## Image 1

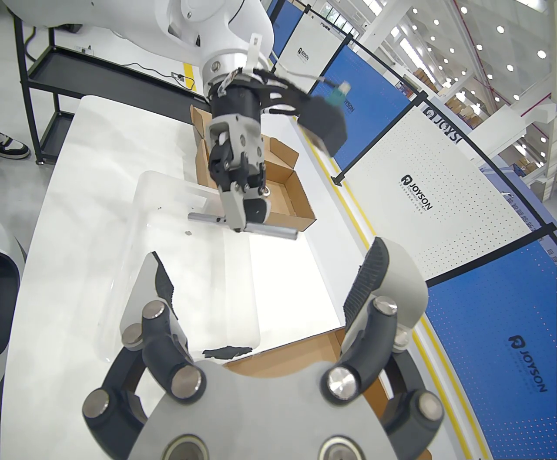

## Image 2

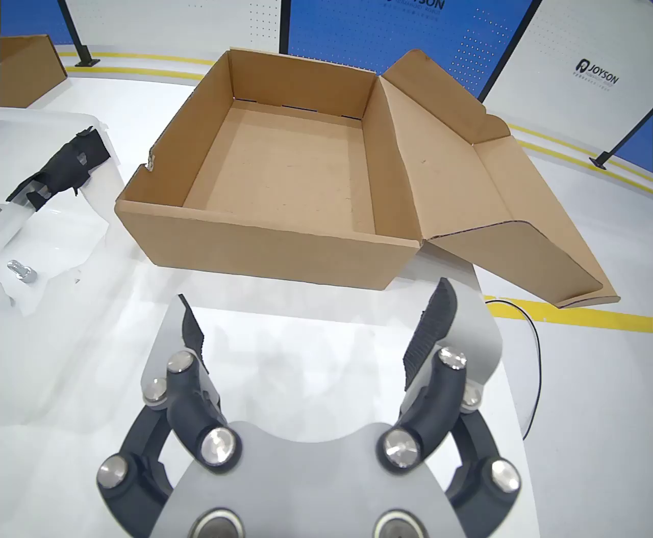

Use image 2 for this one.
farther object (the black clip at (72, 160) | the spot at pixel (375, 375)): the spot at pixel (375, 375)
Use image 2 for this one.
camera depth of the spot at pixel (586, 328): 1.17 meters
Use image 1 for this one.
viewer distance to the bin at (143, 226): 0.40 meters
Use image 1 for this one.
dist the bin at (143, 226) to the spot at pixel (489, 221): 2.09 meters
